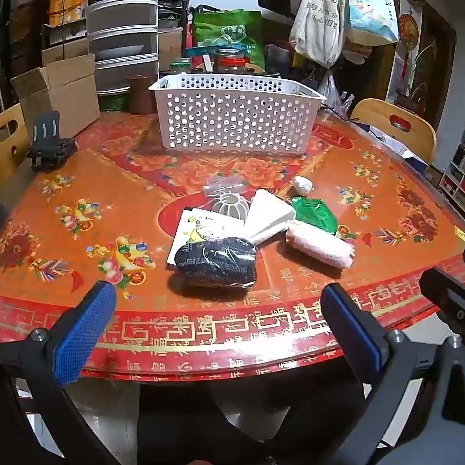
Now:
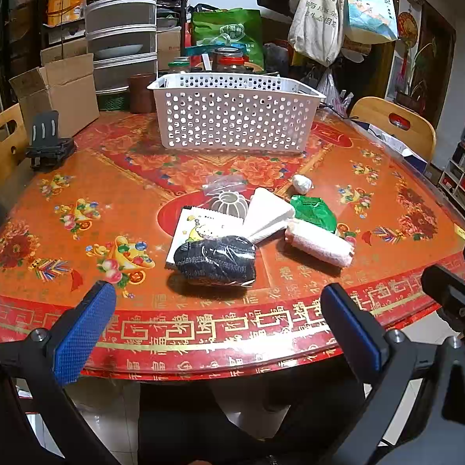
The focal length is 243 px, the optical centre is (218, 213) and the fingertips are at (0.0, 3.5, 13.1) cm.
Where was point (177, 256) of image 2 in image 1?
[178, 257]
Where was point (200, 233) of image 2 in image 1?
[201, 234]
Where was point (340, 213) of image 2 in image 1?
[340, 215]
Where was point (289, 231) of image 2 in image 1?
[289, 232]
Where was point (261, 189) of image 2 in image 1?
[262, 190]
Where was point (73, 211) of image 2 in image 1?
[74, 211]
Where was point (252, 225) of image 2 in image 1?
[253, 226]
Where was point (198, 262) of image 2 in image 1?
[198, 264]
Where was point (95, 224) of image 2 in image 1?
[96, 225]
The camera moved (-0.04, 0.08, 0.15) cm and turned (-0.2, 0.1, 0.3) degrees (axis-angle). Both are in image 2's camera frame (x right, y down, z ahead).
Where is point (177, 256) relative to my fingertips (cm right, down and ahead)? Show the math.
Match in image 1: (178, 257)
Lens distortion: small
Corrected for the turn = (178, 257) rotated by (0.2, -0.1, -0.3) degrees = (178, 256)
Shift in x = 178 − 177 = 1 px, too small to triangulate
Depth by eye ≈ 20.2 cm
Right of the camera = (x − centre x) × depth ÷ focal length = (177 − 218) × 20.2 ÷ 243 = -3.4 cm
Down from the camera = (y − centre y) × depth ÷ focal length = (256 − 213) × 20.2 ÷ 243 = 3.6 cm
Offset = (right, down, depth) − fingertips = (-3.4, 3.6, 20.2) − (0.0, 3.5, 13.1) = (-3.4, 0.1, 7.1) cm
Would closing now pinch that exact spot? no
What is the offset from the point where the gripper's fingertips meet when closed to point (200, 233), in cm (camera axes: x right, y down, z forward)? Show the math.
Match in image 1: (201, 234)
Lens distortion: small
Corrected for the turn = (201, 234) rotated by (0.2, -0.1, -0.3) degrees = (201, 233)
Shift in x = 201 − 200 = 1 px, too small to triangulate
Depth by eye ≈ 24.5 cm
Right of the camera = (x − centre x) × depth ÷ focal length = (200 − 218) × 24.5 ÷ 243 = -1.8 cm
Down from the camera = (y − centre y) × depth ÷ focal length = (233 − 213) × 24.5 ÷ 243 = 2.0 cm
Offset = (right, down, depth) − fingertips = (-1.8, 2.0, 24.5) − (0.0, 3.5, 13.1) = (-1.8, -1.5, 11.4) cm
Would closing now pinch that exact spot? no
